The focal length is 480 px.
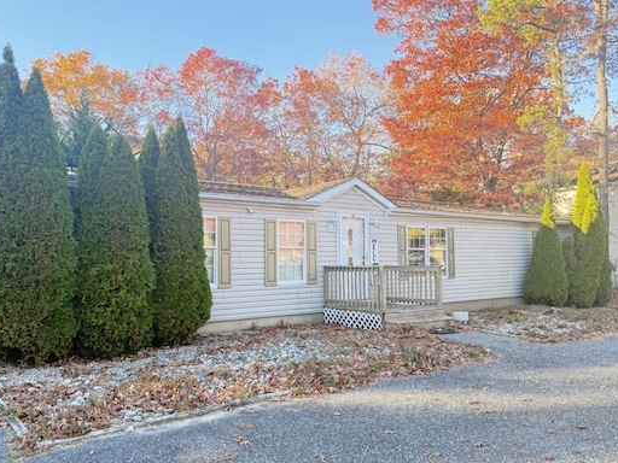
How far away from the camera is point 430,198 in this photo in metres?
21.5

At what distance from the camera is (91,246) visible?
23.8 feet

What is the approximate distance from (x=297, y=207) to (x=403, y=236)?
3.30 metres

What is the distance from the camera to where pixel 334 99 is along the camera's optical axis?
23048mm

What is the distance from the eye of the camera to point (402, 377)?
626 cm

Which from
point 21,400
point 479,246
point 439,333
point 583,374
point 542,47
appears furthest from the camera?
point 542,47

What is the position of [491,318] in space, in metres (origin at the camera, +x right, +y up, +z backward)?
(4.40, -2.11, -11.80)

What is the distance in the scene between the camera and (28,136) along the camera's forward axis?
687 cm

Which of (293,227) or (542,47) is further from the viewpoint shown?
(542,47)

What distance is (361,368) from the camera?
646cm

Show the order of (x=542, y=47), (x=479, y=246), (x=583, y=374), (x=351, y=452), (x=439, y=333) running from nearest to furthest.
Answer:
(x=351, y=452) → (x=583, y=374) → (x=439, y=333) → (x=479, y=246) → (x=542, y=47)

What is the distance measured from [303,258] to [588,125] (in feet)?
45.4

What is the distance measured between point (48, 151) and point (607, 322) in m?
11.9

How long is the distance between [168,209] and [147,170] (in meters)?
0.84

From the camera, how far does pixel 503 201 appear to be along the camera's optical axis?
791 inches

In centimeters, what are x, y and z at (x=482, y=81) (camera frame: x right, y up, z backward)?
(674, 586, -1906)

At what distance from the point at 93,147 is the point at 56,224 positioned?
1420 mm

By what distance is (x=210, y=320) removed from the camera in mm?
9422

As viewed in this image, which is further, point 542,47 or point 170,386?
point 542,47

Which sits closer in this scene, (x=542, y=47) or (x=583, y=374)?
(x=583, y=374)

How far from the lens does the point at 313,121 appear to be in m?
23.1

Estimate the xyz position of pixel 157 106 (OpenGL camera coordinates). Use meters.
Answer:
(-6.98, 5.76, -22.08)

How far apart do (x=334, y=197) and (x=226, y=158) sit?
12084 millimetres
